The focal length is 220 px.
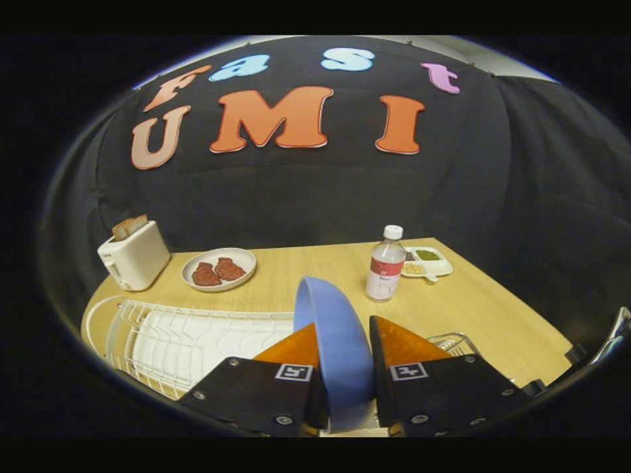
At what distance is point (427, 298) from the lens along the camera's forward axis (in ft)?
1.281

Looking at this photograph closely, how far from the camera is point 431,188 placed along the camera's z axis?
1.998ft

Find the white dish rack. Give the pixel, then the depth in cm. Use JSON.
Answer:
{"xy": [181, 341], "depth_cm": 27.8}

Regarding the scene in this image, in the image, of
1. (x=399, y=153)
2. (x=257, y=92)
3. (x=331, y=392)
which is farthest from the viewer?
(x=399, y=153)

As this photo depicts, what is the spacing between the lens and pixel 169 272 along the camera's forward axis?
502 mm

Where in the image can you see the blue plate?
(334, 328)

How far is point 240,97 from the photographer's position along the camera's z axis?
0.444 m

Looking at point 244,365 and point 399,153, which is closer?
point 244,365

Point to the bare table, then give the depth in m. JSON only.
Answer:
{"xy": [313, 263], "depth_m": 0.554}

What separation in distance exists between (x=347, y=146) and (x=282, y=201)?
252 mm

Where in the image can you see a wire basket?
(454, 341)

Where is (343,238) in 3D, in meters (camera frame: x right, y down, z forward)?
(0.087, 0.008, 0.671)

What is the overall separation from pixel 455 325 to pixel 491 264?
2.241 ft

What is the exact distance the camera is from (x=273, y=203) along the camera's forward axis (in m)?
0.603

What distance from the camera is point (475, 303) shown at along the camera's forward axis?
0.352 metres

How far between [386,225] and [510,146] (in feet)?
2.199

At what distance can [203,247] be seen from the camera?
64.9cm

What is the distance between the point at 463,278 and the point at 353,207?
0.390 m

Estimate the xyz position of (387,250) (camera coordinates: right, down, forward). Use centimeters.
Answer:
(11.9, 2.7, 34.3)

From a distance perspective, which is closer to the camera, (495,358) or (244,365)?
(244,365)

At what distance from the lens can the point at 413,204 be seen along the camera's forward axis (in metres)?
0.633
